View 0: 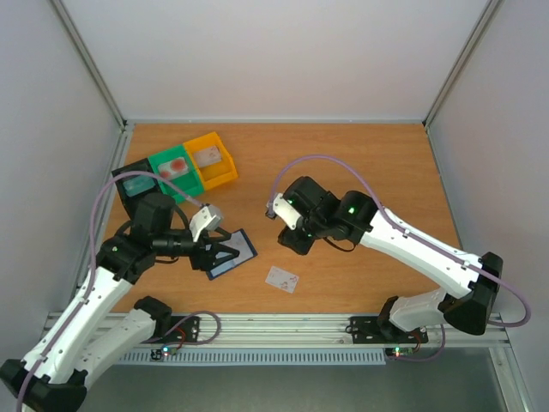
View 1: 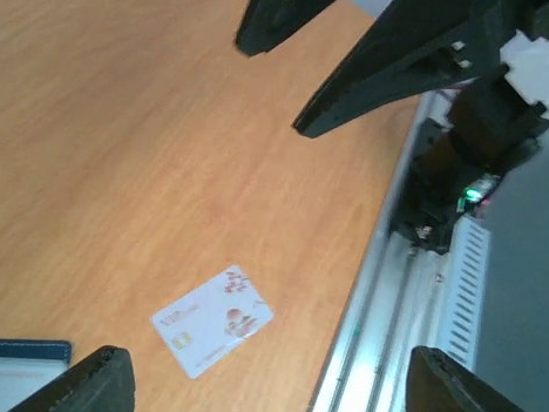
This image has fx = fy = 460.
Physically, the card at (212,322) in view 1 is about 82 mm in length.
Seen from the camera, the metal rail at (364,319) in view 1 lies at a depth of 398 mm.
